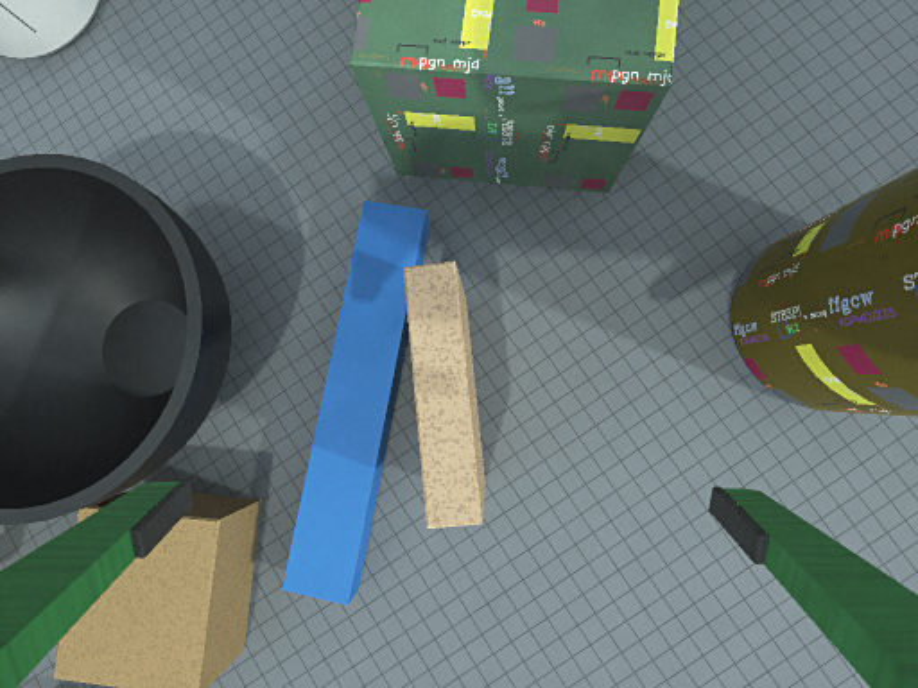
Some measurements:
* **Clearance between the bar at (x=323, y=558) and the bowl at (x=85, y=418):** 0.037 m
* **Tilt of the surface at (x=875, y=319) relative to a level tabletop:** 90°
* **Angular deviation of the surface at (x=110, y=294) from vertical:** 54°
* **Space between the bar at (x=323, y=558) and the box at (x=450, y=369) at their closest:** 0.006 m
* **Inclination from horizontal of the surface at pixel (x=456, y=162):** 90°
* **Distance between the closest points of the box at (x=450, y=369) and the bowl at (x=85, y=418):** 0.067 m
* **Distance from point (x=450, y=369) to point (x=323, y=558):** 0.101 m
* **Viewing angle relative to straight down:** 7°
